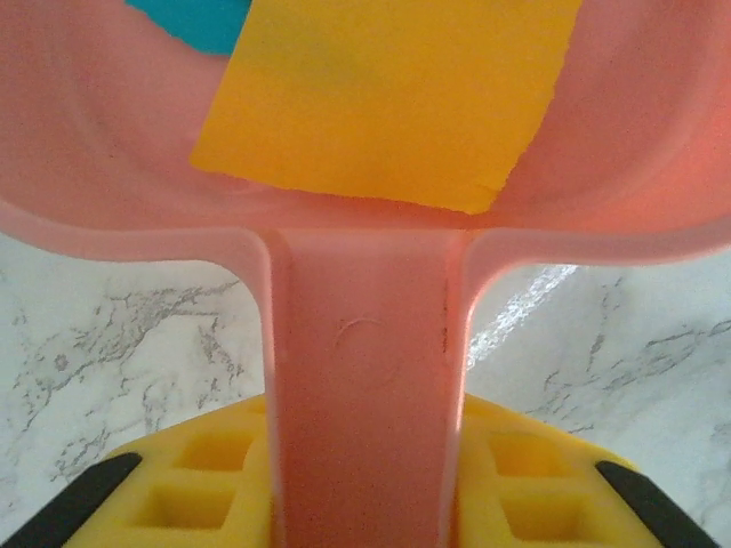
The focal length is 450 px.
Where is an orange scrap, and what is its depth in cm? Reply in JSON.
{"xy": [388, 102], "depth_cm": 8.4}
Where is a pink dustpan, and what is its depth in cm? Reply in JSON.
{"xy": [367, 343], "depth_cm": 5.8}
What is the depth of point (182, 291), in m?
0.126
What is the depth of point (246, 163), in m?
0.087
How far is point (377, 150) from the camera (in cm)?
8.6
